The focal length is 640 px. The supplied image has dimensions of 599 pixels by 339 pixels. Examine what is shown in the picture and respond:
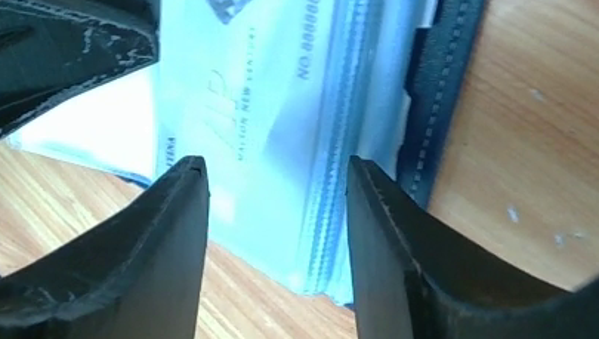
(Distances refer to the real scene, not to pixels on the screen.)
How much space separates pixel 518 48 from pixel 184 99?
9.0 centimetres

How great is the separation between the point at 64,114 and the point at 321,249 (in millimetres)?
106

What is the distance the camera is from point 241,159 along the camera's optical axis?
17.1cm

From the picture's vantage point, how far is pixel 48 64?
16.5 cm

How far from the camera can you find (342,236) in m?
0.169

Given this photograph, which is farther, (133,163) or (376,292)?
(133,163)

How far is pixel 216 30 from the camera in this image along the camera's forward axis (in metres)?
0.158

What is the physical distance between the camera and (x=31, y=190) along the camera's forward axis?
27.4 cm

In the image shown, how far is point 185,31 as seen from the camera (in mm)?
165

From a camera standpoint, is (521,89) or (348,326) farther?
(348,326)

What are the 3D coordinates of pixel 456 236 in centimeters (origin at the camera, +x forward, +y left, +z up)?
(9.8, -2.3, -1.0)

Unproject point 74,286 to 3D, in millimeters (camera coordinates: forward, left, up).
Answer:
(76, 27, -14)

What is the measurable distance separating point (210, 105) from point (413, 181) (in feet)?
0.187

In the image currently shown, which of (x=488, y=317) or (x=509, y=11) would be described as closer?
(x=488, y=317)

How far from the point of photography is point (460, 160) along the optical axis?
150 mm

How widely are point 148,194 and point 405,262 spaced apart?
0.053 metres

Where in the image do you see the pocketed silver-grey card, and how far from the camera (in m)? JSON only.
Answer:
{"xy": [247, 56], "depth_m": 0.156}

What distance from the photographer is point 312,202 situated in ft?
0.535
